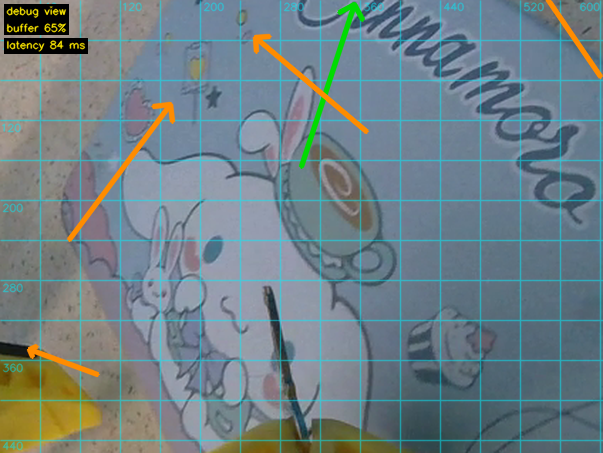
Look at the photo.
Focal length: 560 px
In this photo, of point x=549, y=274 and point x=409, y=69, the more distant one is point x=409, y=69.
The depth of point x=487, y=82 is 102 millimeters.
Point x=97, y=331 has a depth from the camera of 297 millimeters.
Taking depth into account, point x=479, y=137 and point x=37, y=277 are 317 millimeters apart.
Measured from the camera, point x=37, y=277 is 345 millimeters away.
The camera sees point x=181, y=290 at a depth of 147 millimeters.
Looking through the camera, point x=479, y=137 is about 101 millimeters away.
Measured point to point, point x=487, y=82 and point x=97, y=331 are 256 millimeters apart.
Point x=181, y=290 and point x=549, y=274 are 92 millimeters apart.
